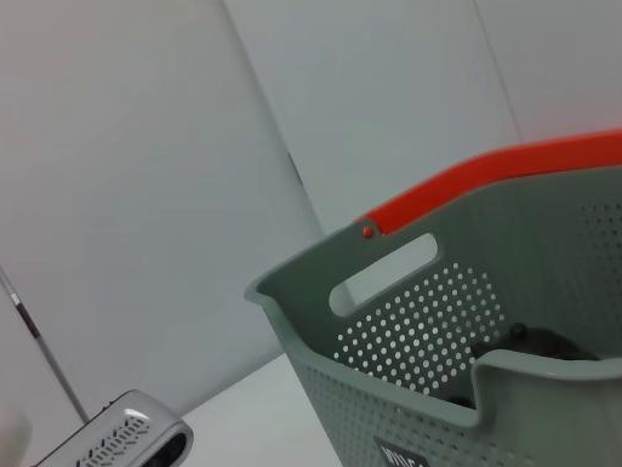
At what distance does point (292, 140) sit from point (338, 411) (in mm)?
516

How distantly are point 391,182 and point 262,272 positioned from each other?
0.807 feet

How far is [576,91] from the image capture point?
537 mm

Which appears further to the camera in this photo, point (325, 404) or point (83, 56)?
point (83, 56)

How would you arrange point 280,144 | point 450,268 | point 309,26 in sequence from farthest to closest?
point 280,144 > point 309,26 > point 450,268

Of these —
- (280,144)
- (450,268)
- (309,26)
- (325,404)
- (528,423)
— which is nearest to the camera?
(528,423)

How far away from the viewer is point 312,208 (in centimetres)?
97.7

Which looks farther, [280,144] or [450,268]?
[280,144]

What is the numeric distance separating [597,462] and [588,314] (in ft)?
1.153

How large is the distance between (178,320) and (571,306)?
49.3 cm

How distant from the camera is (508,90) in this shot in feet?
1.948

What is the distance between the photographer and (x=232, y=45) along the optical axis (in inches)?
36.15

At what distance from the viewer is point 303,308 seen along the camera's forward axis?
0.563 m

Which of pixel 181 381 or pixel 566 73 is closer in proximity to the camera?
pixel 566 73

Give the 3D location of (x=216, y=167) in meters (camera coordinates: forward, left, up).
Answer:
(0.921, 0.118, 0.082)

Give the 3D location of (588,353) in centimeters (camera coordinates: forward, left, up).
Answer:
(61.3, -23.1, -10.0)

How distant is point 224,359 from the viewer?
943 mm

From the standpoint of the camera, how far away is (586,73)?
1.716 ft

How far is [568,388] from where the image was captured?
0.254 m

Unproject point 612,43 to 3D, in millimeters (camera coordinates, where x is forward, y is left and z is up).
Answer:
(494, -199, 126)

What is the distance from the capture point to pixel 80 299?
867 mm

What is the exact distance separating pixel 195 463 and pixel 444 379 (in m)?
0.296

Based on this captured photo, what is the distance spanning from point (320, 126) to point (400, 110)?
0.514 feet
